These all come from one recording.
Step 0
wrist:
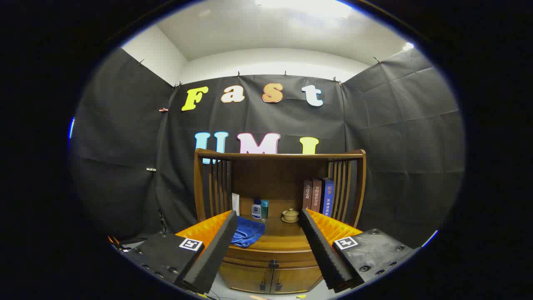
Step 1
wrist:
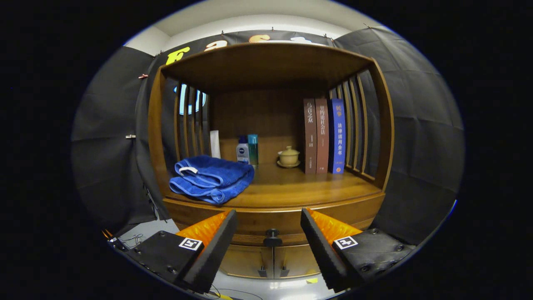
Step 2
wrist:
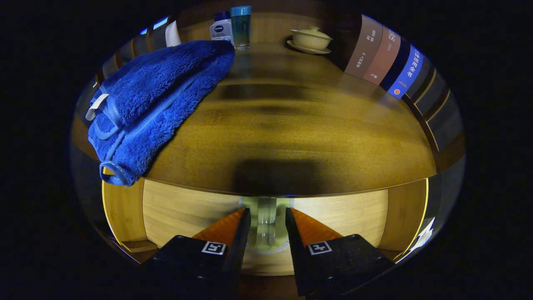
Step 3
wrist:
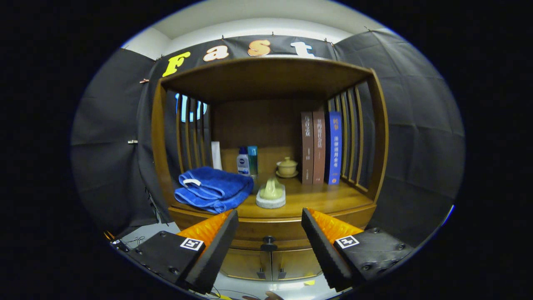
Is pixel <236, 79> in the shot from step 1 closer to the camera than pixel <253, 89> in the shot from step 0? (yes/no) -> Yes.
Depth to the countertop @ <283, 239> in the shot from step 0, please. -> 44.1 cm.
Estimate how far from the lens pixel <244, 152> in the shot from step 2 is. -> 8.6 cm.
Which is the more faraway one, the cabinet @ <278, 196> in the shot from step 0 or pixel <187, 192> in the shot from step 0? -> Pixel <187, 192> in the shot from step 0.
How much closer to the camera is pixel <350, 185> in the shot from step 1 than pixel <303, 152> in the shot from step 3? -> 13.0 cm.
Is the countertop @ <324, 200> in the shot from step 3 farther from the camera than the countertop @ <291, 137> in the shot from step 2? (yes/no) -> Yes.
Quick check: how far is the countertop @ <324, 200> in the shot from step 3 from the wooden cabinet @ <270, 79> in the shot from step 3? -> 39.6 cm.
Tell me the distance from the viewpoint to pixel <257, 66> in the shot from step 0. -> 136.5 cm.
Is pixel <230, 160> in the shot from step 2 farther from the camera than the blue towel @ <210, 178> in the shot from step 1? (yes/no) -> No.
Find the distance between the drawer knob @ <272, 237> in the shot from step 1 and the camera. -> 21.1 cm.
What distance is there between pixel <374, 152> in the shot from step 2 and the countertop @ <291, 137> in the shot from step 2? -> 7.4 cm.
